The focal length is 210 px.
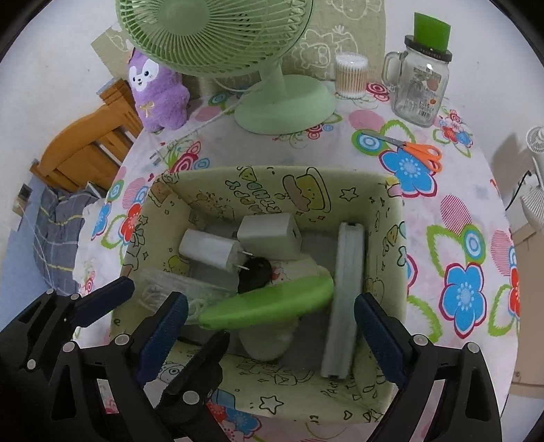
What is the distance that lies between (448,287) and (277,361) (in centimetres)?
19.1

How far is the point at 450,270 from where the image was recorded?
0.550ft

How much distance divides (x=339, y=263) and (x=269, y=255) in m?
0.062

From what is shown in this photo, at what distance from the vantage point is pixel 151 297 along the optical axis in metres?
0.141

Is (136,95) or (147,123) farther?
(147,123)

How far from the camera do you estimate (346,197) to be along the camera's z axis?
14.7 cm

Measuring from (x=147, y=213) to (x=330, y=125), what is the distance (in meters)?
0.268

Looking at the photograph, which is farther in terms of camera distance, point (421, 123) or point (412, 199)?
point (421, 123)

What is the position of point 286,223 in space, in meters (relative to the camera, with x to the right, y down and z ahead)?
(0.012, 0.002, 0.172)

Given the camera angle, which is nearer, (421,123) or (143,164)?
(421,123)

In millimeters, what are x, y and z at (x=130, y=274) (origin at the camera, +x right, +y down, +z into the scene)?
(-113, 41, 140)

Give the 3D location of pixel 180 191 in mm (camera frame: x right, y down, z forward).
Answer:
(-81, -27, 178)

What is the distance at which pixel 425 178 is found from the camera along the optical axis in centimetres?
22.1

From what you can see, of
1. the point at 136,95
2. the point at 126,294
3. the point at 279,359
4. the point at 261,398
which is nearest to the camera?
the point at 261,398

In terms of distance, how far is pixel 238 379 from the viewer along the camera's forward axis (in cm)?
10.8

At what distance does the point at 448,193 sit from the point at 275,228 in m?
0.230

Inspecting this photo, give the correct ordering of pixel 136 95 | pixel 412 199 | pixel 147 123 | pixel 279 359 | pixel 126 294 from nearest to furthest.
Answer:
1. pixel 126 294
2. pixel 279 359
3. pixel 412 199
4. pixel 136 95
5. pixel 147 123

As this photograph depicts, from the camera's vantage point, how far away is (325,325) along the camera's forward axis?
171mm

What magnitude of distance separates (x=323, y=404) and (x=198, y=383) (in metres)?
0.068

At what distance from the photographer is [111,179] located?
2.274 ft

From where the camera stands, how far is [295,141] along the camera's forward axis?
28.6 centimetres

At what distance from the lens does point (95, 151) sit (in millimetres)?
543

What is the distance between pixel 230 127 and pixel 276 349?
32.7 cm
